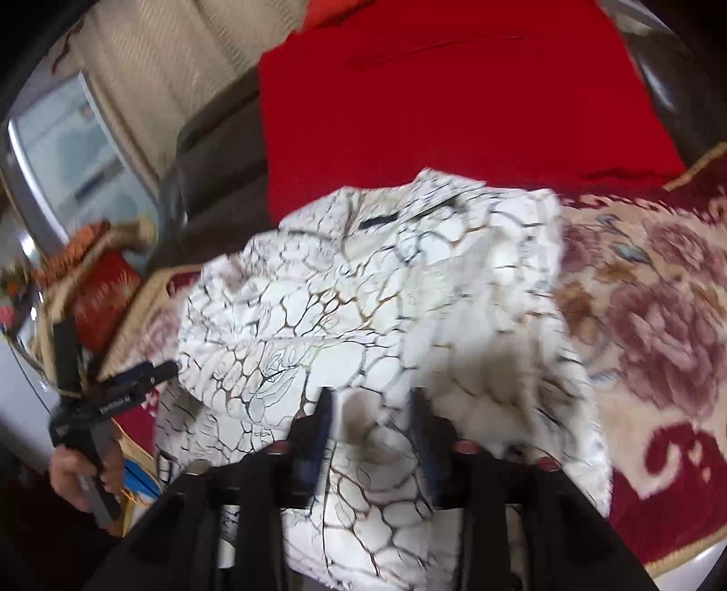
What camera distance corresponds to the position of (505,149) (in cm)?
34.6

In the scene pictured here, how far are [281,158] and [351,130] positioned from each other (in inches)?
6.29

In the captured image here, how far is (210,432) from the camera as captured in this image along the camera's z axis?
0.716 ft

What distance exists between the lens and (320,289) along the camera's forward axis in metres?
0.251

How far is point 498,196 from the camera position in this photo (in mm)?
230

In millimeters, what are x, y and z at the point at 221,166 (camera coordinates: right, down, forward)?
(-394, -412, 600)

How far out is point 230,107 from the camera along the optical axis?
1.774 ft

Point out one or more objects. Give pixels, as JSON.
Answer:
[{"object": "garment", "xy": [363, 296]}]

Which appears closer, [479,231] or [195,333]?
[479,231]

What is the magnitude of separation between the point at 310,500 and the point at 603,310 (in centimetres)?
24.1

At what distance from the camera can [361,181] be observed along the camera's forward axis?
445mm

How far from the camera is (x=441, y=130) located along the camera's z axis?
1.237ft

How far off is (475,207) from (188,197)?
0.863m

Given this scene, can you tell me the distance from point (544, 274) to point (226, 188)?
74.3 centimetres

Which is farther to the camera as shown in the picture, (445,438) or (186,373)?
(186,373)

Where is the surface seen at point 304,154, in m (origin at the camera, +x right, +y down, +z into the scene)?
(-0.124, -0.323, 0.471)

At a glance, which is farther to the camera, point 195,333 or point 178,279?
point 178,279

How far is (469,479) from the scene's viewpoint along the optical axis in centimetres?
6.3
